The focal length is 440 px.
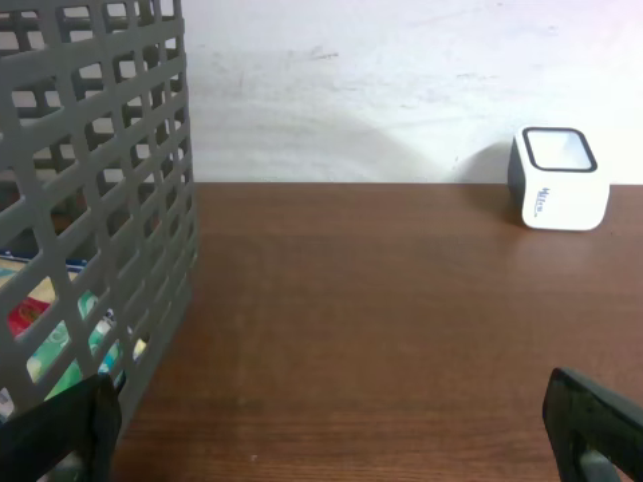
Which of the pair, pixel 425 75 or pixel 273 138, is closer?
pixel 425 75

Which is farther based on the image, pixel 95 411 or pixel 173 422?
pixel 173 422

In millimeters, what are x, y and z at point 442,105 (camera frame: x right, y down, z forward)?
(164, -184, 582)

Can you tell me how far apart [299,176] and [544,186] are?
33.3 centimetres

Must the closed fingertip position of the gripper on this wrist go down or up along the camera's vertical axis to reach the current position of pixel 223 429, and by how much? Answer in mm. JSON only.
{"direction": "down", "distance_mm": 88}

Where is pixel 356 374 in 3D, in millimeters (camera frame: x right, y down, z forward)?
(26, 98, 320)

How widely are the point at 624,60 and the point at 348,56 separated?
1.153ft

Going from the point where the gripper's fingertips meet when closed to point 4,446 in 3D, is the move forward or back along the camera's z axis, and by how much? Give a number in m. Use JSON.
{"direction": "back", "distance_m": 0.027}

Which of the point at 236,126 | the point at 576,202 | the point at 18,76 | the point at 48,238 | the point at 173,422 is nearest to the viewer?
the point at 18,76

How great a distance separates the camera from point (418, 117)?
0.592 m

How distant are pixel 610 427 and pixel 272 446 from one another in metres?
0.236

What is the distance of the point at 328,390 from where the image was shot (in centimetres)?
30.8

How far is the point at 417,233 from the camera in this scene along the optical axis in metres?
0.498

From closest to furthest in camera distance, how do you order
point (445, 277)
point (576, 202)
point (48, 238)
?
point (48, 238), point (445, 277), point (576, 202)

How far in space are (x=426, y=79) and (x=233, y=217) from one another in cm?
30.8

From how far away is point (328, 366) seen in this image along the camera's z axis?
0.329 m

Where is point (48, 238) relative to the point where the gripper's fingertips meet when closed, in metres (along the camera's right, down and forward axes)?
(-0.107, -0.035, 0.074)

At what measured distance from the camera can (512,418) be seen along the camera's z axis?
281 mm

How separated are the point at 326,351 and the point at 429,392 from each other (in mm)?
84

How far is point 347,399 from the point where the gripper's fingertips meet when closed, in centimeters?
22.0

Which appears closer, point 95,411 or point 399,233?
point 95,411

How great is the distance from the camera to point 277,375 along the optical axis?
32.1cm

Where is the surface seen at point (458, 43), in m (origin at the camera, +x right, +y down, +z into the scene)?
(0.174, -0.250, 0.543)

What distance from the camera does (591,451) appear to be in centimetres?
7.6

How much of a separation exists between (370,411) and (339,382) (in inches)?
1.30

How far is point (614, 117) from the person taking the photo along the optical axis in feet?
1.871

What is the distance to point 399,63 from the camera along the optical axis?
1.838ft
